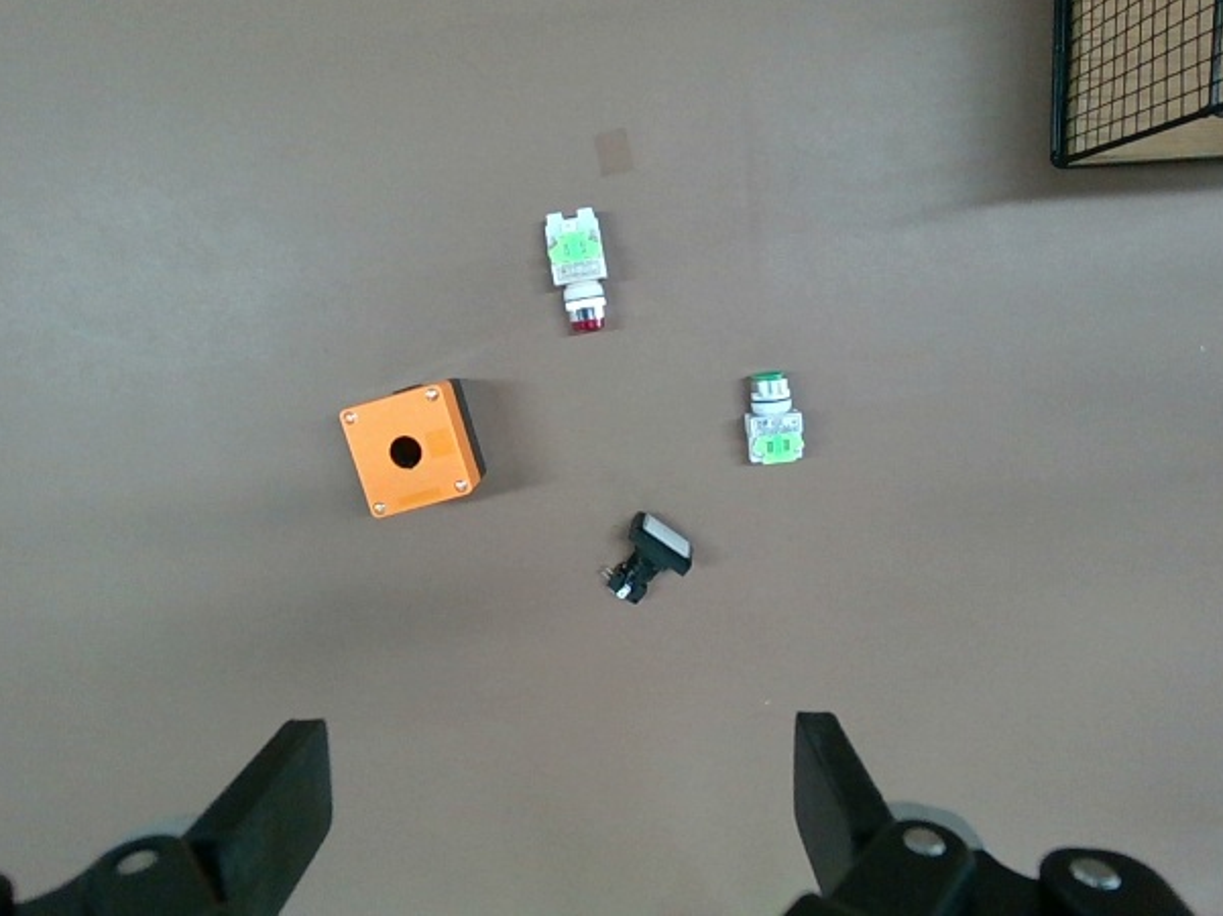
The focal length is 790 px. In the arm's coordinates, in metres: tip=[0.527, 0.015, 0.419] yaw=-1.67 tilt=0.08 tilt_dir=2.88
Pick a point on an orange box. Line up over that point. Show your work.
Orange box: at (414, 442)
Where the gripper would land: (610, 424)
Gap right in the image ≈ -0.132 m
Gap up in the image ≈ -0.003 m
Image right, in the arm's axes = (cos(yaw), sin(yaw)) = (cos(-1.67), sin(-1.67)) = (-0.099, -0.995)
Image up, in the arm's axes = (-sin(yaw), cos(yaw)) = (0.995, -0.099)
Move = gap right × image right + gap up × image up = -0.132 × (-0.099, -0.995) + (-0.003) × (0.995, -0.099) = (0.010, 0.132) m
New position = tip + move = (0.527, 0.015) + (0.010, 0.132) = (0.537, 0.147) m
Distance to move = √(0.010² + 0.132²) = 0.132 m
Lined up to begin with (within 0.02 m)? 0.132 ≥ 0.02, so no
